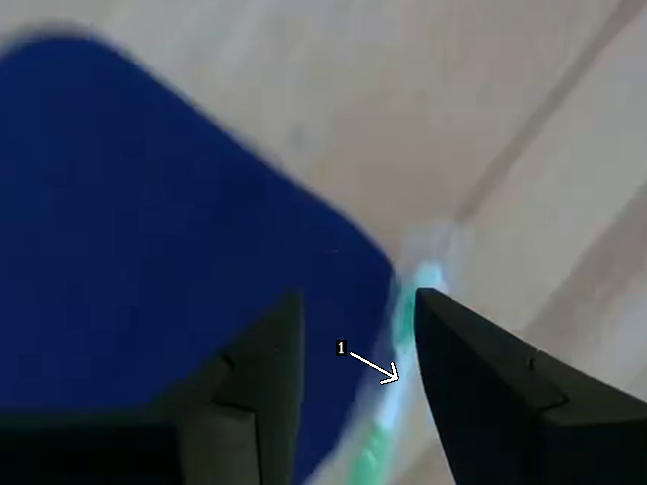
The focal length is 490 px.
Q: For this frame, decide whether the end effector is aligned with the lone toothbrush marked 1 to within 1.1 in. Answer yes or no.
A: no
